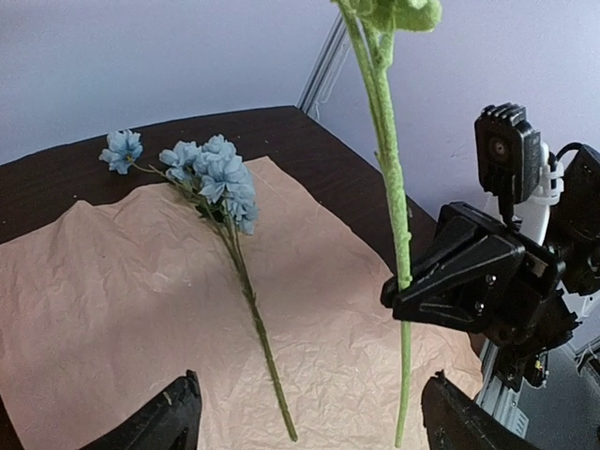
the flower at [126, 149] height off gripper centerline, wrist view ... 1.3 inches up
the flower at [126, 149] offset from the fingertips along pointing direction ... 13.4 inches
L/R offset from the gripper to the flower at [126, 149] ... 10.7 inches left
